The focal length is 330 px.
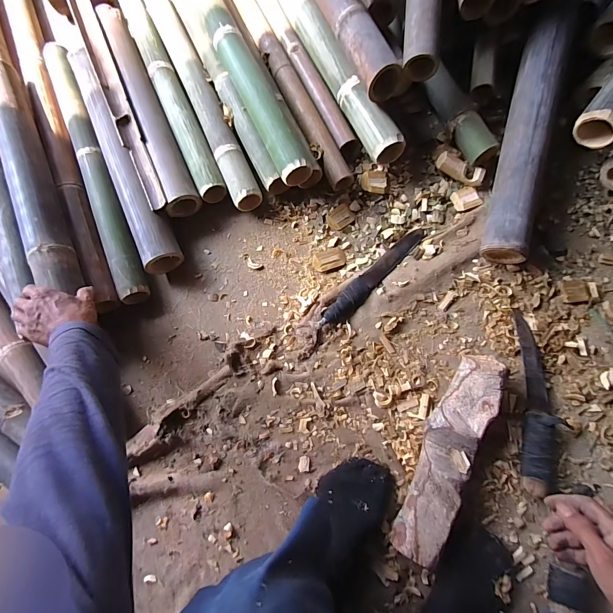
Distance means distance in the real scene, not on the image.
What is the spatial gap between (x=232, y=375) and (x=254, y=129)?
0.481 meters

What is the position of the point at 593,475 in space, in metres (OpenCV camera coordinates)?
(0.465, 0.274, 0.535)

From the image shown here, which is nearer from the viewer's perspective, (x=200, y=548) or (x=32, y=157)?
(x=200, y=548)

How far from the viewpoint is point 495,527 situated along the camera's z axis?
53.5 centimetres

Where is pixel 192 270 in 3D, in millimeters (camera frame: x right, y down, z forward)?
(-236, -75, 683)

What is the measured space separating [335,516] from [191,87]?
892 millimetres

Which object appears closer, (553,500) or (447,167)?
(553,500)

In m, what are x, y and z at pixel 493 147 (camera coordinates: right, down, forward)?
(0.359, -0.306, 0.632)

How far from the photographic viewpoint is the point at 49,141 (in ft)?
2.329

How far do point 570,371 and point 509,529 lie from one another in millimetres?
281

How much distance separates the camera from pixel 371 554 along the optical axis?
1.747 feet

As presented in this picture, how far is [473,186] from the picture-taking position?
2.157 ft

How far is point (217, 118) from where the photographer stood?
0.692 m

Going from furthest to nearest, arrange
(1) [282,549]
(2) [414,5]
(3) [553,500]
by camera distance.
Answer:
(2) [414,5], (3) [553,500], (1) [282,549]

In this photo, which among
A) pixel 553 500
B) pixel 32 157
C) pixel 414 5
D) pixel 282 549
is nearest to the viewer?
pixel 282 549

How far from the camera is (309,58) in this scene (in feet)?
2.318

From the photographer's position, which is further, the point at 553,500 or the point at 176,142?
the point at 176,142

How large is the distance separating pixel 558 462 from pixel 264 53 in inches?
38.30

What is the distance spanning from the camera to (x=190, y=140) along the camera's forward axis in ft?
2.221

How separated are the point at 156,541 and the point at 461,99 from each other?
3.288 ft

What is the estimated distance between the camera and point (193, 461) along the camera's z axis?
0.598 m

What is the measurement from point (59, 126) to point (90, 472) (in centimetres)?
80.1

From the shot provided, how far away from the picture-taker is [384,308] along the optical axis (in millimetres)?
619
